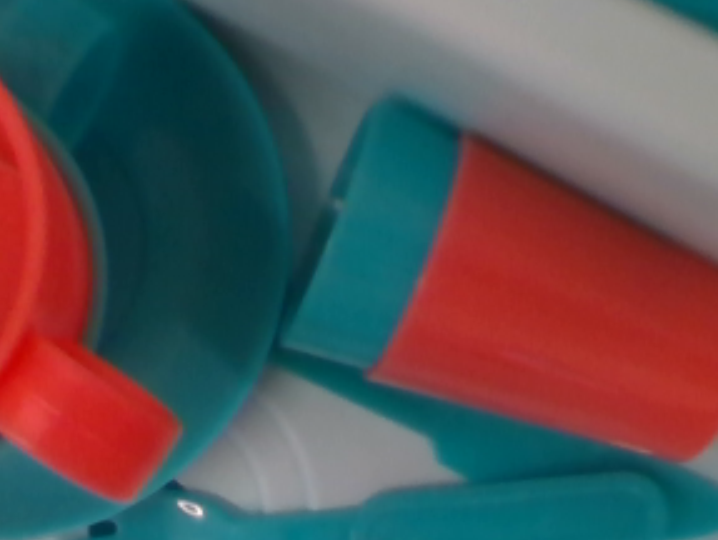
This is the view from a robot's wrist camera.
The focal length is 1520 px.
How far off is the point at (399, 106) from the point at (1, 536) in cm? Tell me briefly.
Somewhere around 9.3 cm.
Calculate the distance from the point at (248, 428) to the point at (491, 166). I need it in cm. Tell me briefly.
About 6.5 cm.
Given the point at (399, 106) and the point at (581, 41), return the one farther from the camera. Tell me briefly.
The point at (399, 106), by depth.
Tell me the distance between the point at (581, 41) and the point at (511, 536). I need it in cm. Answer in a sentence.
They're about 9.0 cm apart.
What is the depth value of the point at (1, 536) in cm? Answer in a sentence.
I'd estimate 24.2 cm.
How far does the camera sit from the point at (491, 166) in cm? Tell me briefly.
23.4 cm, roughly.
